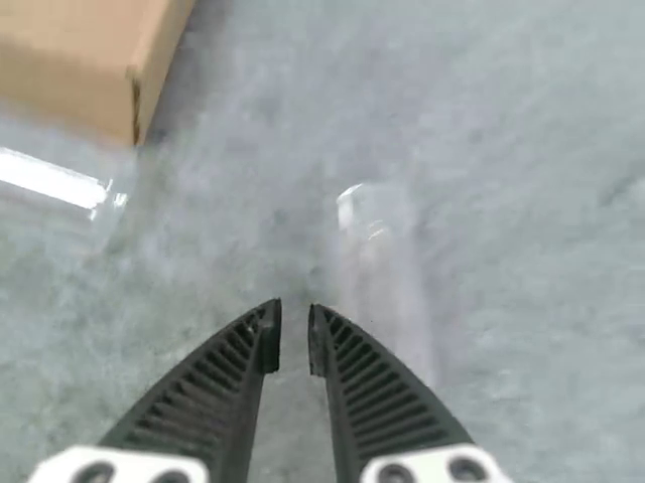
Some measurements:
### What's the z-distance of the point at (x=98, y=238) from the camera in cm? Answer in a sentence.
It's about 17.7 cm away.

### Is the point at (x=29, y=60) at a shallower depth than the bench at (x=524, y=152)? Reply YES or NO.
YES.

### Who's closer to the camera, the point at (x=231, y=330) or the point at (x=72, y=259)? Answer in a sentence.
The point at (x=231, y=330) is closest.

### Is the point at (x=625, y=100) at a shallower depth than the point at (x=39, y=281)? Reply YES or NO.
NO.

